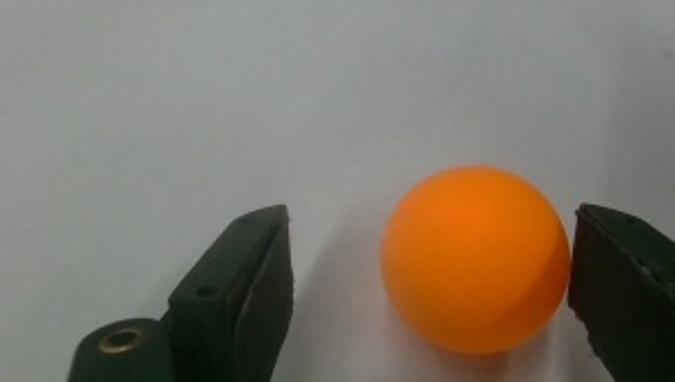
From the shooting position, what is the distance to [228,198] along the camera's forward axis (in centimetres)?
14.0

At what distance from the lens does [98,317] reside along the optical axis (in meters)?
0.117

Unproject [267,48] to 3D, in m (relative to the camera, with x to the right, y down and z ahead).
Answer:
(-0.025, -0.051, 0.183)

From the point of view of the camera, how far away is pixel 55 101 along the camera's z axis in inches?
6.33

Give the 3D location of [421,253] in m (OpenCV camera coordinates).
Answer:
(0.014, 0.011, 0.083)

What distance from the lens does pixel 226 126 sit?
0.516 feet

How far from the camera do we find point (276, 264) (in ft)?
0.272

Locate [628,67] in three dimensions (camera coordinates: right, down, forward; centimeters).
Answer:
(11.6, -4.9, 18.7)

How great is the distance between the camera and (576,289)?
8.6 cm

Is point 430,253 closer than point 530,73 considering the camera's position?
Yes

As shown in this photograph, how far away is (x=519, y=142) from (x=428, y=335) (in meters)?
0.093

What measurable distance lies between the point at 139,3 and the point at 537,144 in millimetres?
155

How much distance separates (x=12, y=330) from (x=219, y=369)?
7.7 cm

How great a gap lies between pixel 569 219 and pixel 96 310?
0.124m

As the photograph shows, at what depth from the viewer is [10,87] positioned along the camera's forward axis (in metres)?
0.164

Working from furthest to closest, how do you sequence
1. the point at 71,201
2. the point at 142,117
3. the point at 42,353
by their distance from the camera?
1. the point at 142,117
2. the point at 71,201
3. the point at 42,353

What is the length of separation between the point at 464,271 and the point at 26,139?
13.4cm

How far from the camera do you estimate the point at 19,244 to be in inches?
5.05

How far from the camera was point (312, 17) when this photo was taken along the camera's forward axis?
0.644 feet

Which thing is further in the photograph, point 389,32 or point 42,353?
point 389,32

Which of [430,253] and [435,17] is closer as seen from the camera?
[430,253]

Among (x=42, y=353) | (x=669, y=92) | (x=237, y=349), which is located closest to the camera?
(x=237, y=349)
